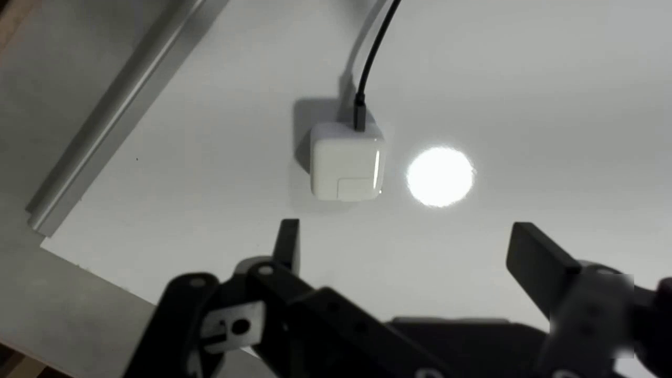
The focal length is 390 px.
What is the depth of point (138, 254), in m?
0.299
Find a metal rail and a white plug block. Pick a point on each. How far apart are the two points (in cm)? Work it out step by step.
Metal rail: at (121, 111), depth ~ 24.3 cm
White plug block: at (347, 163), depth ~ 23.7 cm
Gap across the image ~ 14.6 cm
Depth gap = 24.3 - 23.7 = 0.6 cm
Distance = sqrt(gap across the image**2 + depth gap**2) = sqrt(14.6**2 + 0.6**2) = 14.6 cm
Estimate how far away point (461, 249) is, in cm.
31.4
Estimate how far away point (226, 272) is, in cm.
31.3
